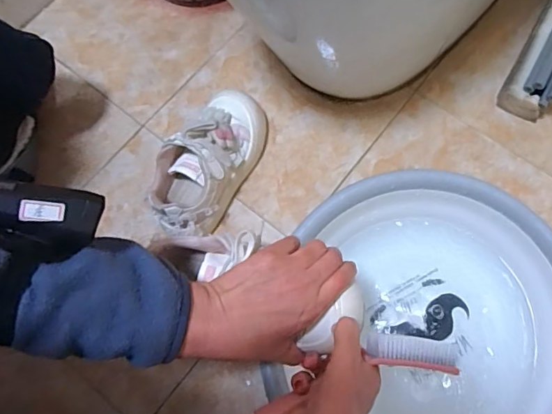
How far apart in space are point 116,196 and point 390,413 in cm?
48.1

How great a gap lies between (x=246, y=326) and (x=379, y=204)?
23.5 cm

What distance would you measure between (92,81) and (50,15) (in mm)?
155

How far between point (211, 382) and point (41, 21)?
0.641 meters

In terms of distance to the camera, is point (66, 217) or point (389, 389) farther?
point (389, 389)

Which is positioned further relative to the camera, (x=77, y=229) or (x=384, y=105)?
(x=384, y=105)

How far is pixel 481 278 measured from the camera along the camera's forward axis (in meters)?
0.568

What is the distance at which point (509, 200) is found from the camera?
48.6 cm

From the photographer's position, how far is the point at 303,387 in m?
0.401

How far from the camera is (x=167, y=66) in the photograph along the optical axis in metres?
0.768

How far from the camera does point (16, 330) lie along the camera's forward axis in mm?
341

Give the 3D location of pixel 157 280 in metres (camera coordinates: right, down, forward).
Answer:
(-0.086, 0.055, 0.369)

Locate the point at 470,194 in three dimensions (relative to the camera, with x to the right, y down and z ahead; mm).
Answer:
(225, -14, 507)

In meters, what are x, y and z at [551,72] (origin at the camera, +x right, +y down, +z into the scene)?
(0.380, -0.186, 0.580)

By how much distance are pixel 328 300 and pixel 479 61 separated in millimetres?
486

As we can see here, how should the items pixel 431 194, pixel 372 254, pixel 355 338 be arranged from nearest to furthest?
pixel 355 338
pixel 431 194
pixel 372 254

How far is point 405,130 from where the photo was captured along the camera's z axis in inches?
26.38

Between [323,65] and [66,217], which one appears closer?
[66,217]

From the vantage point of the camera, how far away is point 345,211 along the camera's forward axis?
53.5cm

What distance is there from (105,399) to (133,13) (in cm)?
59.3

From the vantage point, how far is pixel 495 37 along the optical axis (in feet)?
2.260

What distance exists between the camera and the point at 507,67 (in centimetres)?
65.7

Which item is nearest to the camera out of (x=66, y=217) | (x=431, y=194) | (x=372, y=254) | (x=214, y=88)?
(x=66, y=217)
